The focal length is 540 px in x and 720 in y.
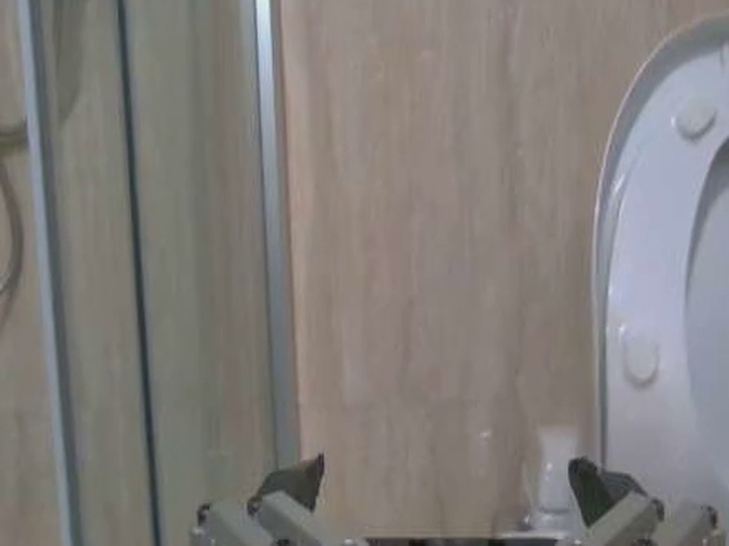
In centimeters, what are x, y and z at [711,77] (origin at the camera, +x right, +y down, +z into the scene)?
(38.4, -16.4, 56.1)

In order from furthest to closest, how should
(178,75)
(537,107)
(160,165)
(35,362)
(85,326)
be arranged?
1. (35,362)
2. (537,107)
3. (178,75)
4. (160,165)
5. (85,326)

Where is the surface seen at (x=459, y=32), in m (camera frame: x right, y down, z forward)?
(0.149, -0.285, 0.850)

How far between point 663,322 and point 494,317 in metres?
0.37

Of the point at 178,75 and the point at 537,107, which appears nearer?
the point at 178,75

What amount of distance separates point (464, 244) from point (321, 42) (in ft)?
1.09

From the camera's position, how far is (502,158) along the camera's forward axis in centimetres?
85.4

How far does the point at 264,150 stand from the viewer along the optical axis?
87.5 centimetres

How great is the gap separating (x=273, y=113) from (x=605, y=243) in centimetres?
54.2

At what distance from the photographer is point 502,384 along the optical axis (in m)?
0.86

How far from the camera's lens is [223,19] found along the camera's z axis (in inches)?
31.85

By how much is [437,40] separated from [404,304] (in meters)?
0.32

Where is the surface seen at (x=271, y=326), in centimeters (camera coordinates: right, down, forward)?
(-14.8, 6.5, 88.2)

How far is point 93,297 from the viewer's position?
1.740 ft

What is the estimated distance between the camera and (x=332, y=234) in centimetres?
90.2

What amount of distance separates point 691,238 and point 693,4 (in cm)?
43.5

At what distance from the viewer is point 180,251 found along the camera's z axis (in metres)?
0.65

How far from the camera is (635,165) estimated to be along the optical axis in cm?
55.3

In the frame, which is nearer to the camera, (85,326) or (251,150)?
(85,326)

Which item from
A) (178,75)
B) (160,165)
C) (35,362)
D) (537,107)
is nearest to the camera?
(160,165)

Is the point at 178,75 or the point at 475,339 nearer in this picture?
the point at 178,75

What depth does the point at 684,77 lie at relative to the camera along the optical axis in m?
0.57

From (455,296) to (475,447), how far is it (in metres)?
0.19
